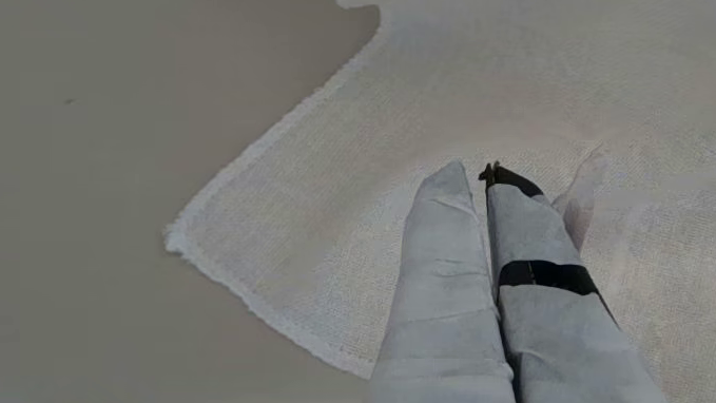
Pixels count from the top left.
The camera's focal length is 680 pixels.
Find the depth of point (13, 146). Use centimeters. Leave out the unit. 25.1
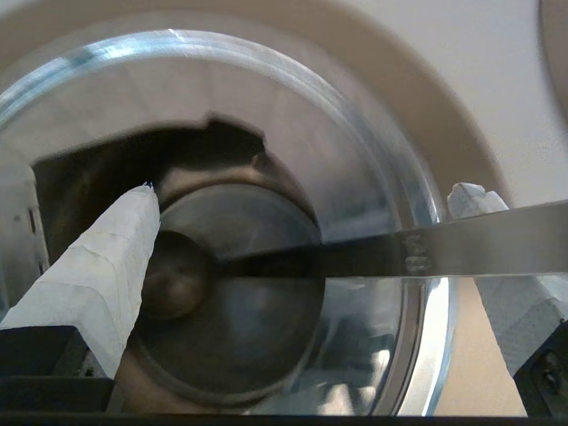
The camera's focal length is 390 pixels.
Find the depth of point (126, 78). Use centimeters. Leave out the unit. 18.8
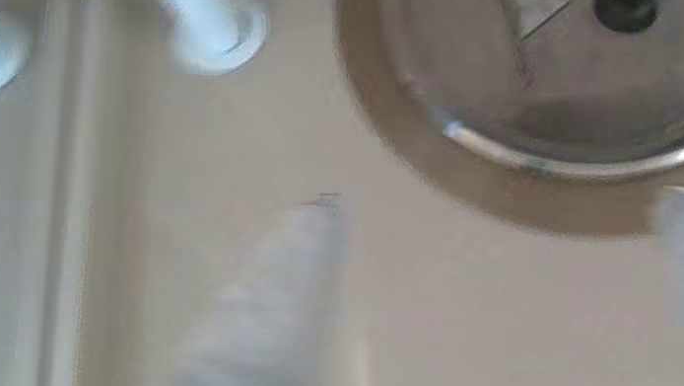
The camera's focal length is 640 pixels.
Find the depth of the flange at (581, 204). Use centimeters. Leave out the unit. 34.2
